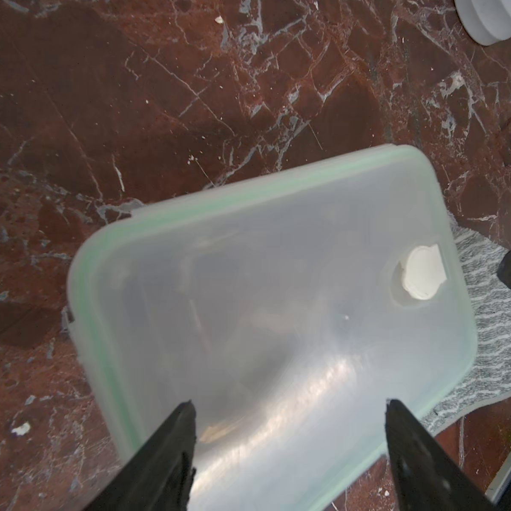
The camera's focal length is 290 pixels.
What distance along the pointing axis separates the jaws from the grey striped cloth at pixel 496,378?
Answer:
The gripper's remaining advance to be level with the grey striped cloth at pixel 496,378 is 0.148m.
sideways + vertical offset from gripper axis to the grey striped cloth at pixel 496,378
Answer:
Aligning the claw with the grey striped cloth at pixel 496,378 in the tool frame takes 0.214m to the right and 0.154m down.
